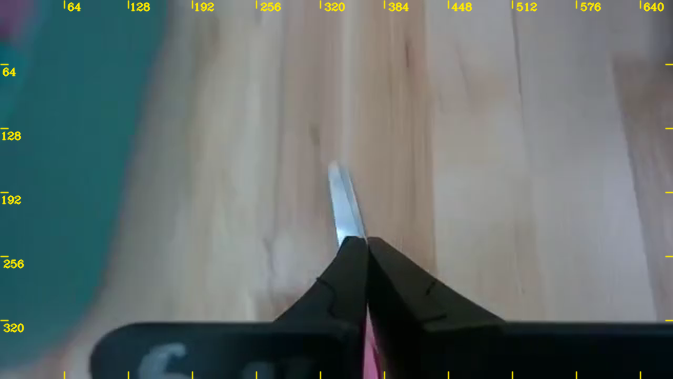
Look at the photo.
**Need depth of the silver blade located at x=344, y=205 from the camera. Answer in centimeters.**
16.4 centimeters

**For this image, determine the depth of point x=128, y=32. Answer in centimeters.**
16.5 centimeters

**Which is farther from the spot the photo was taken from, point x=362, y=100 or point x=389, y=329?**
Point x=362, y=100

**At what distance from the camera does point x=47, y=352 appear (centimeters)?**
16.6 centimeters

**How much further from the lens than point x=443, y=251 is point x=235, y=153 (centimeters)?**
2.4 centimeters

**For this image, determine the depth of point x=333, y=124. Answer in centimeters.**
17.4 centimeters

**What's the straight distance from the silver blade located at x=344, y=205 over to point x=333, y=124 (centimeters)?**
4.3 centimeters

